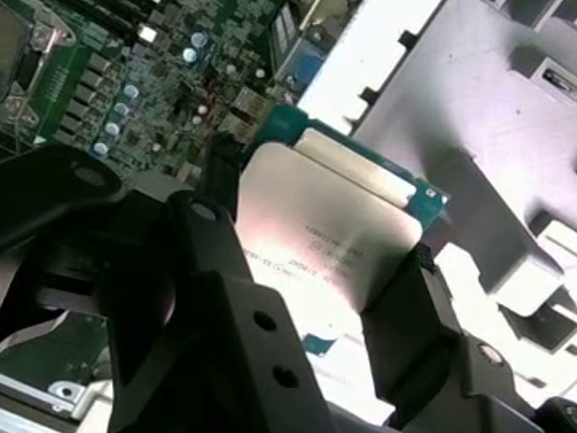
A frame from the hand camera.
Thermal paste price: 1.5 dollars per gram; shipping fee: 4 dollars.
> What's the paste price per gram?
1.5 dollars
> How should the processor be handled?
Gently by its edges, without touching the contacts.
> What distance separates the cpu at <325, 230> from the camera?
around 6 in
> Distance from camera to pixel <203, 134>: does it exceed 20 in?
no
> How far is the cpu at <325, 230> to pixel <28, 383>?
around 8 in
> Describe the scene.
A black robotic gripper holds a processor with a metal lid and a green-blue edge. Behind it on the left is a green circuit board crowded with small components. On the right are grey and white surfaces, some brightly lit.
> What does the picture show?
A black gripper is holding a computer processor near a green circuit board.
